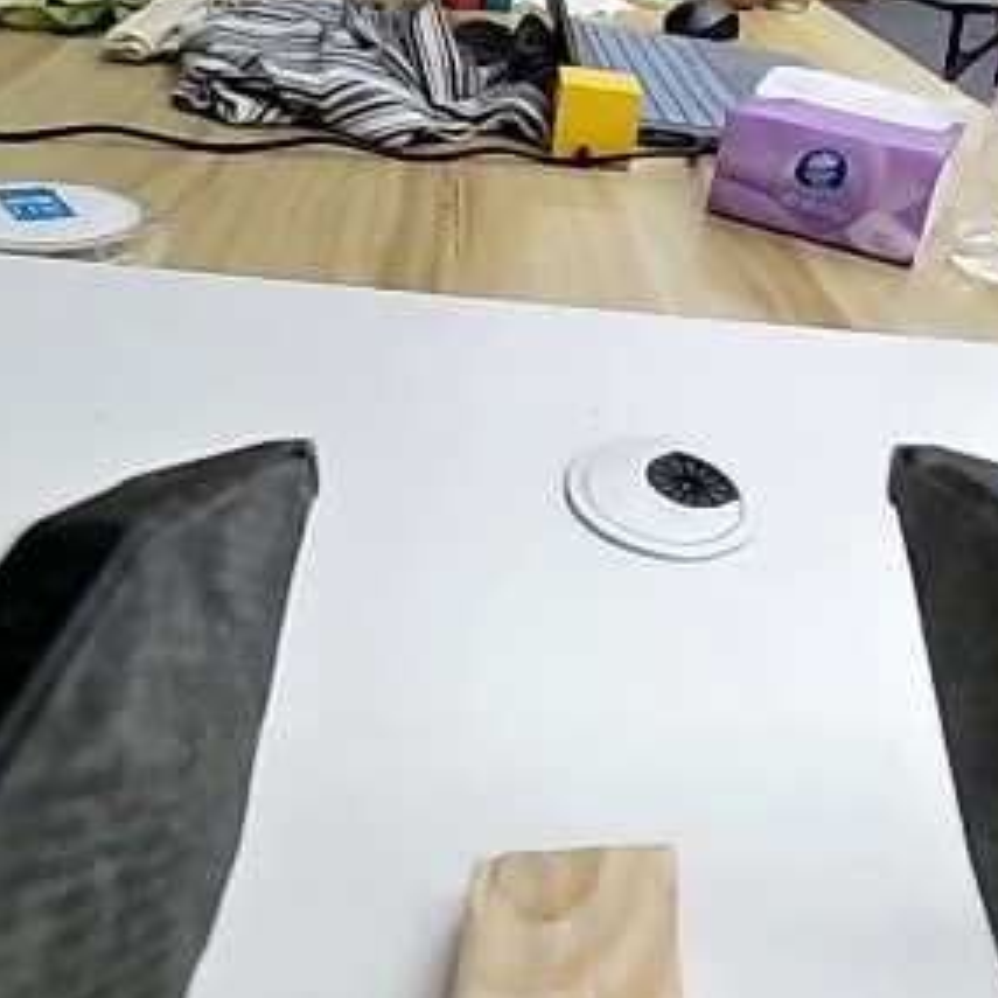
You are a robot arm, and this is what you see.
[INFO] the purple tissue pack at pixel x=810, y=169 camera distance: 56.8 cm
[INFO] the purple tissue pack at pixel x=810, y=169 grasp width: 11.4 cm
